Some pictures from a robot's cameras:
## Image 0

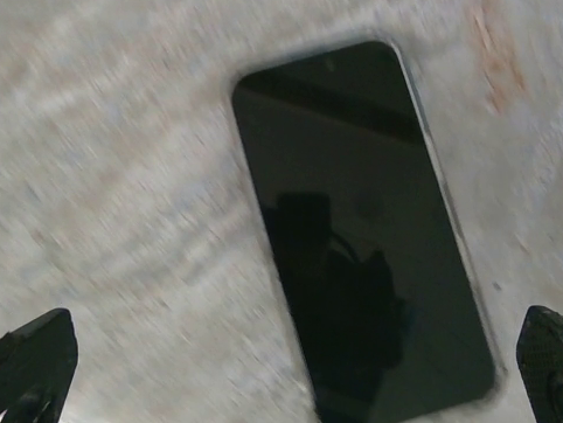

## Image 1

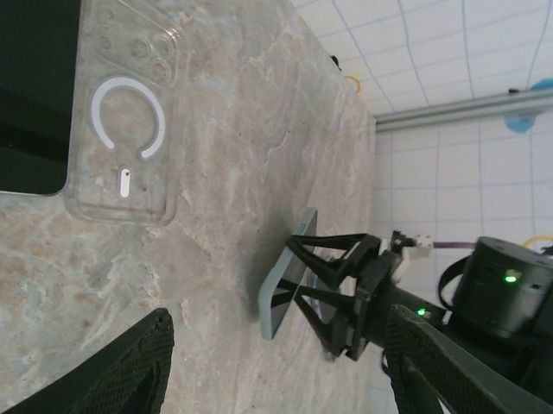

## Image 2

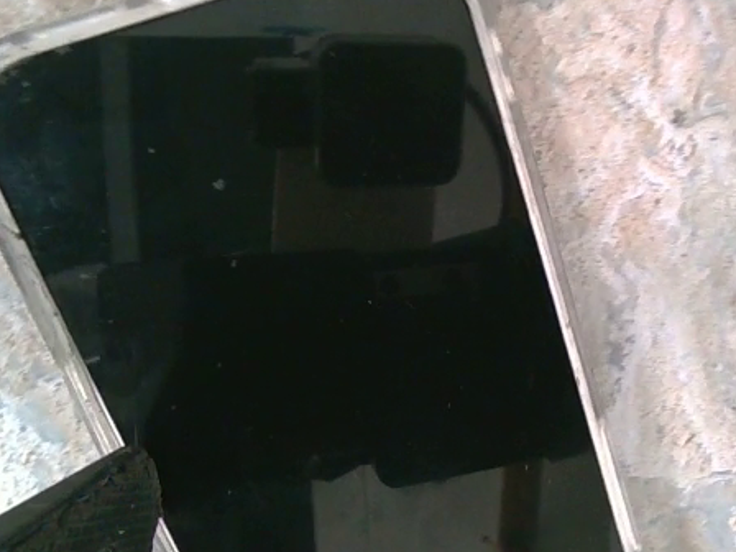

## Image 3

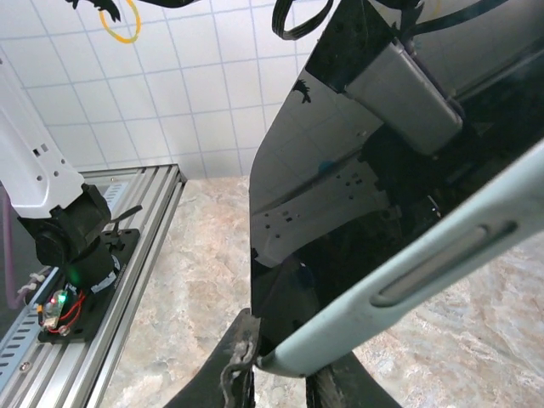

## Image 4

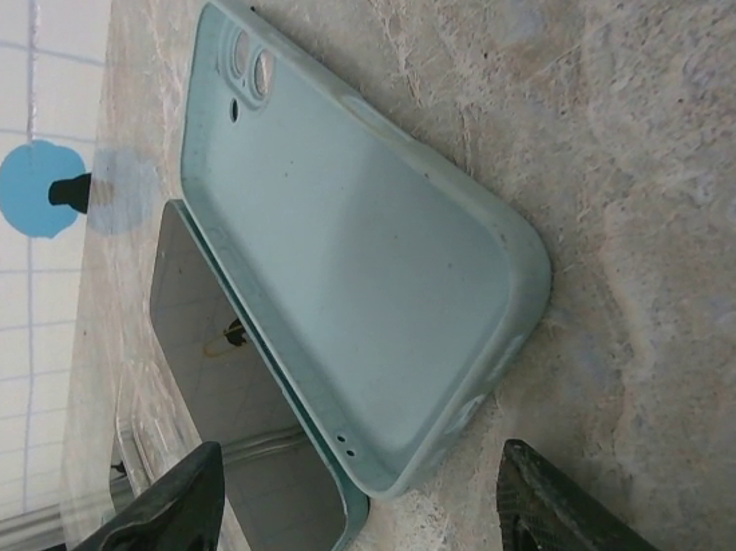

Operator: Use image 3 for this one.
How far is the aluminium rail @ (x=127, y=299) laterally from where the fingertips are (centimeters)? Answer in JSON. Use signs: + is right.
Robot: {"right_cm": -20.7}
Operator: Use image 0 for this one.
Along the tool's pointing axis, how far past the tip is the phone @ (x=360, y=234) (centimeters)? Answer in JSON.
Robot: {"answer_cm": 7.5}
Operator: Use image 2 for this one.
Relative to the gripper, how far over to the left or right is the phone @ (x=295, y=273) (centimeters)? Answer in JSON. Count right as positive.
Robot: {"right_cm": -2.7}
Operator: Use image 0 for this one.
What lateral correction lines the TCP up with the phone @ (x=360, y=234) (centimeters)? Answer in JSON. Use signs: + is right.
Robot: {"right_cm": 2.4}
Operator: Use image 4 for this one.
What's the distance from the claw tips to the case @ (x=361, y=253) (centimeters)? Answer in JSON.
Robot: {"answer_cm": 5.5}
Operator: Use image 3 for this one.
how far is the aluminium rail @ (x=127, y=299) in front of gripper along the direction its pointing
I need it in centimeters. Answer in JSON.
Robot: {"answer_cm": 27.6}
